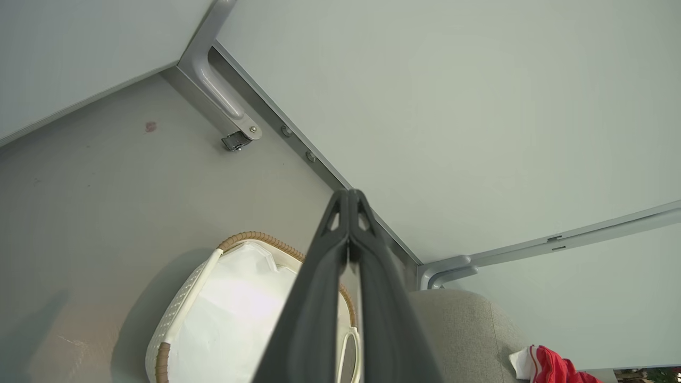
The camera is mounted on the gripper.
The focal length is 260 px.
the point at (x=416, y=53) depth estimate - 50.3 cm
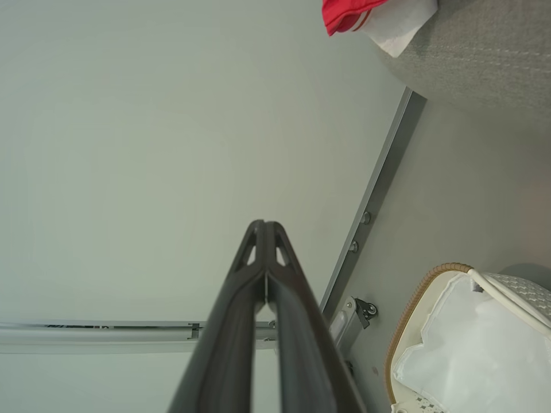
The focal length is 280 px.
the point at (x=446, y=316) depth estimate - 45.9 cm
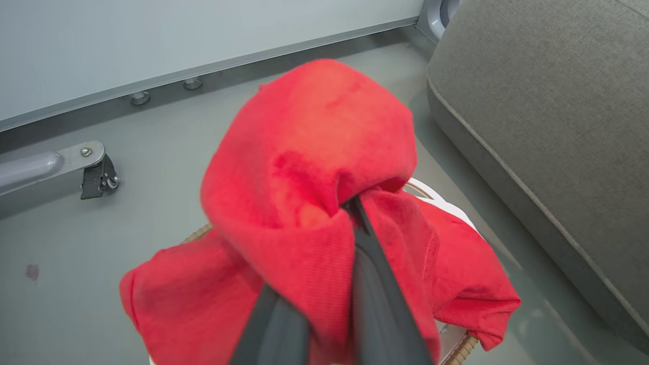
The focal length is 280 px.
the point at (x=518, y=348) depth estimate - 38.3 cm
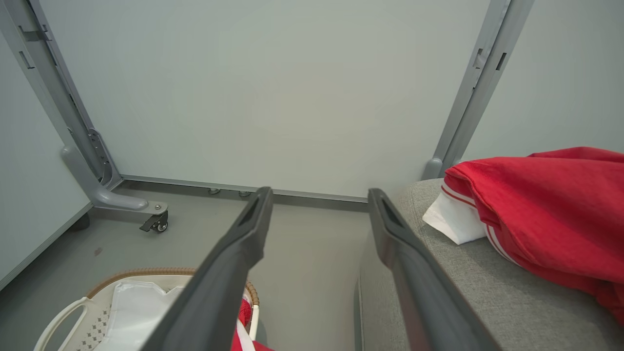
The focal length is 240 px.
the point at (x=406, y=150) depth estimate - 61.6 cm
